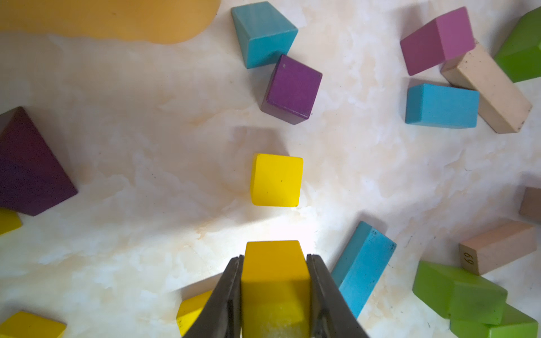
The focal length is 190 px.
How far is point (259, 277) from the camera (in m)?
0.079
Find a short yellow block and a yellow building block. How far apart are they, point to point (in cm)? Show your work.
Short yellow block: pixel (192, 305), depth ≈ 13.0 cm
Yellow building block: pixel (277, 171), depth ≈ 11.7 cm
Difference in the image plane ≈ 10.5 cm
Depth difference = 13.0 - 11.7 = 1.3 cm
Total distance = √(difference in the image plane² + depth difference²) = √(10.5² + 1.3²) = 10.6 cm
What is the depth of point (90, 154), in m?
0.123
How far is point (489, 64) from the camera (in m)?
0.165
